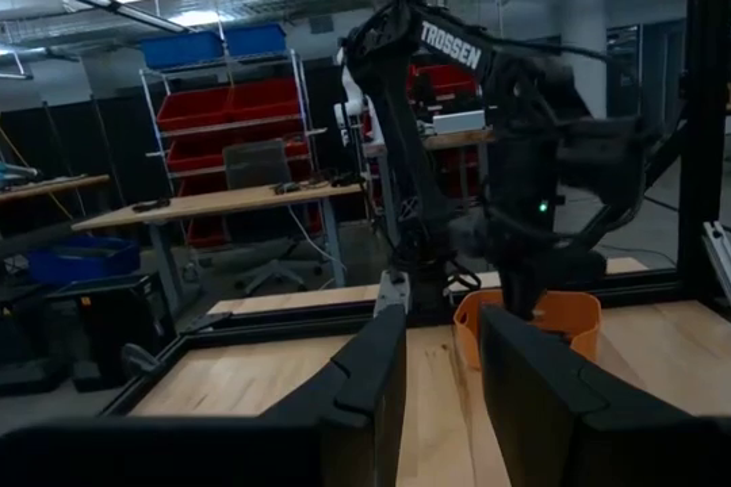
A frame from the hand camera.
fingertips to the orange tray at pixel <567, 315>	17in
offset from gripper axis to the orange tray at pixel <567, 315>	7in to the right / 7in down
